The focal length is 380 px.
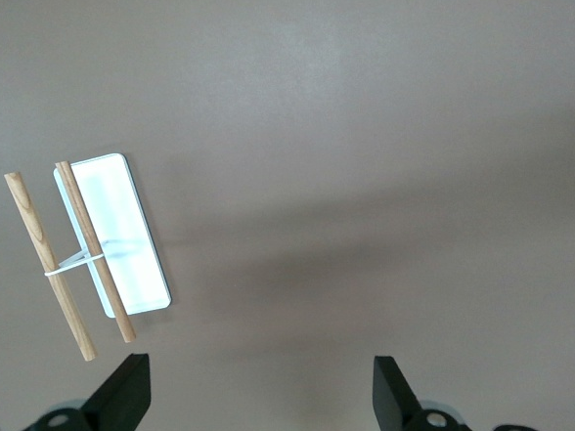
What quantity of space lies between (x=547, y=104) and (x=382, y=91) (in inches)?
8.48

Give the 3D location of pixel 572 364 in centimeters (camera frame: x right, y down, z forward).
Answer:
(44.2, 23.1, 58.1)

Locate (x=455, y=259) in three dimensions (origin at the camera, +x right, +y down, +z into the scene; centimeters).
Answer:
(24.4, 6.4, 54.8)

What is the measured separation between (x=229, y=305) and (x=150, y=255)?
14.0 centimetres

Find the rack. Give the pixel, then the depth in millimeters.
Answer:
(119, 231), 554 millimeters

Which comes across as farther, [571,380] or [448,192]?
[571,380]

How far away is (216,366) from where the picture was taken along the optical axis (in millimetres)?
606

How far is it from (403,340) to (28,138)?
2.050 ft

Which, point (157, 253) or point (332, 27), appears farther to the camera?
point (157, 253)

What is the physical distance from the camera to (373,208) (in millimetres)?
535

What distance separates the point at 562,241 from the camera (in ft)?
1.758

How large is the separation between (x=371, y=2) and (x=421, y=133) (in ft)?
0.581

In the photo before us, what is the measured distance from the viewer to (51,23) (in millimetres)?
494

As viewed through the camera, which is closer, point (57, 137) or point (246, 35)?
point (246, 35)

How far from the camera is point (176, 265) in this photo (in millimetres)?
567

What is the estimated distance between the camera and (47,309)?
59.3cm

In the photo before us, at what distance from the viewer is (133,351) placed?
60.6cm

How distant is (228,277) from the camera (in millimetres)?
568
